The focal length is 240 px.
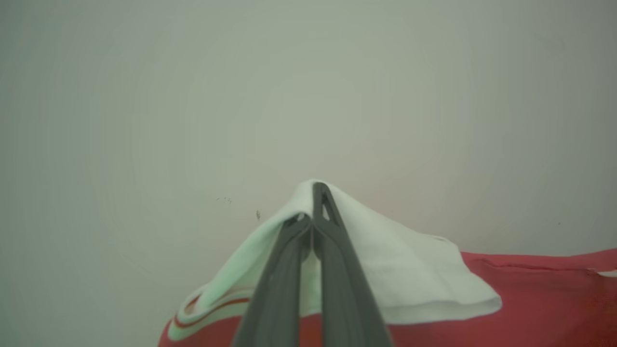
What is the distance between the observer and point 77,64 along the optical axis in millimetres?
198

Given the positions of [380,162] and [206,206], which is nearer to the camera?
[206,206]

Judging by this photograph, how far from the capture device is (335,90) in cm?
25.5

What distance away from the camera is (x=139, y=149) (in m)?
0.209

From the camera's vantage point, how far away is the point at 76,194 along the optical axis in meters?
0.200

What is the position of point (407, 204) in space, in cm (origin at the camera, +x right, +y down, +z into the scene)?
(13.5, 2.9, 32.3)

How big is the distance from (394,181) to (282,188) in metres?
0.147

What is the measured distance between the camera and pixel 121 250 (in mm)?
220

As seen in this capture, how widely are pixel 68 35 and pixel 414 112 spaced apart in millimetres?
377

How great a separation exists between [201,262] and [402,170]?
0.263m

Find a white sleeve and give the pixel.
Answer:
(410, 270)

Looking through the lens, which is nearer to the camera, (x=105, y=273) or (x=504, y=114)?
(x=105, y=273)

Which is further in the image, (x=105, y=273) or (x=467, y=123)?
(x=467, y=123)

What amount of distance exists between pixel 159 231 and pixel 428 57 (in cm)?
36.6

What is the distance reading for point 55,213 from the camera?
0.197 meters

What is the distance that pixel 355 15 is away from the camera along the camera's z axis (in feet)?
0.916

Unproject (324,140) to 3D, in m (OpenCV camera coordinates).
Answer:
(0.017, -0.049, 0.261)

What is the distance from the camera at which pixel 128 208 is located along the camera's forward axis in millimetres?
215
